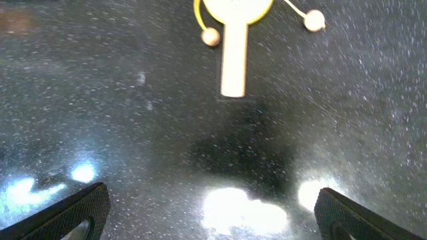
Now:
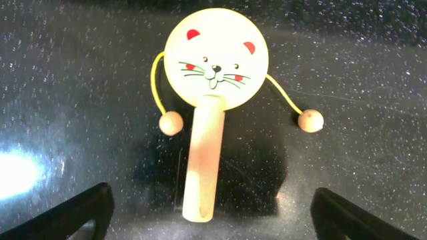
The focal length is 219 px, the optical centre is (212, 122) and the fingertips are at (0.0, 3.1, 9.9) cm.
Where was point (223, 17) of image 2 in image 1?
out of view
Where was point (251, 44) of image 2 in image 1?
out of view
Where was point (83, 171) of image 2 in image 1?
[155, 80]
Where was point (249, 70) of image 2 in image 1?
out of view
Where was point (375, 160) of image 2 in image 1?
[379, 47]
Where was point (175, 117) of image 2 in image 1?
[213, 31]
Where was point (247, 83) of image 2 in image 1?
out of view
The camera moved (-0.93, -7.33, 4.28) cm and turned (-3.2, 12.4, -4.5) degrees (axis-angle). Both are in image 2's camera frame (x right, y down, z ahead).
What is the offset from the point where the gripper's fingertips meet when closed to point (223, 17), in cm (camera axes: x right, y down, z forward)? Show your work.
Match in image 1: out of view, so can't triangulate
Depth by eye ≈ 9.7 cm
Right of the camera = (x − centre x) × depth ÷ focal length = (223 − 212) × 9.7 ÷ 219 = 0.5 cm
Down from the camera = (y − centre y) × depth ÷ focal length = (17 − 122) × 9.7 ÷ 219 = -4.7 cm
Offset = (right, down, depth) − fingertips = (0.5, -4.7, 9.7) − (0.0, 3.1, 9.9) = (0.5, -7.8, -0.2) cm
Between the fingers? no
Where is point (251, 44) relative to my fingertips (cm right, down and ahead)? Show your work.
Match in image 1: out of view, so can't triangulate
Depth by eye ≈ 9.8 cm
Right of the camera = (x − centre x) × depth ÷ focal length = (251 − 212) × 9.8 ÷ 219 = 1.7 cm
Down from the camera = (y − centre y) × depth ÷ focal length = (44 − 122) × 9.8 ÷ 219 = -3.5 cm
Offset = (right, down, depth) − fingertips = (1.7, -3.5, 9.8) − (0.0, 3.1, 9.9) = (1.7, -6.6, -0.1) cm
Between the fingers? no
